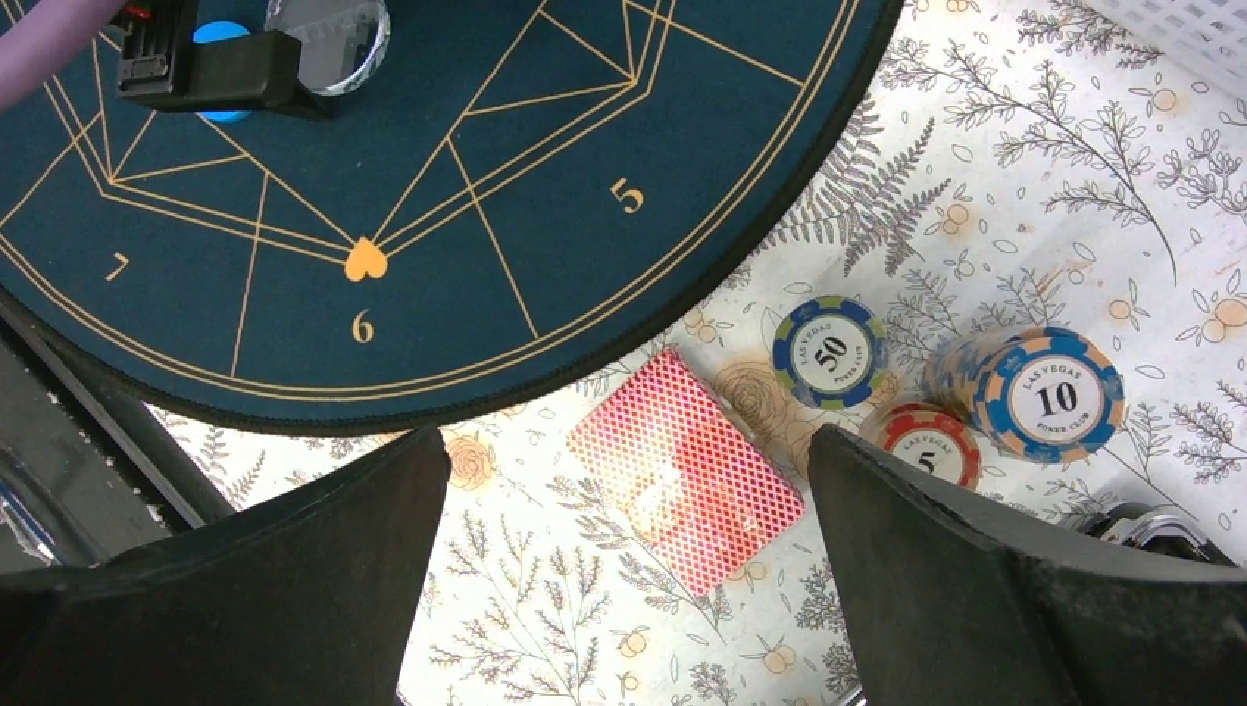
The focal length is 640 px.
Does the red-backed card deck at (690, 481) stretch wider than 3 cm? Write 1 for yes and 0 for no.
1

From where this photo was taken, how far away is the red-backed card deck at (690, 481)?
27.9 cm.

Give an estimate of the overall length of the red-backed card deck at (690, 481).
9.3 cm.

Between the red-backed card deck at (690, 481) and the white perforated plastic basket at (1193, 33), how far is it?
27.8 cm.

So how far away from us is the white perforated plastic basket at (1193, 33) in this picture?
25.9 cm.

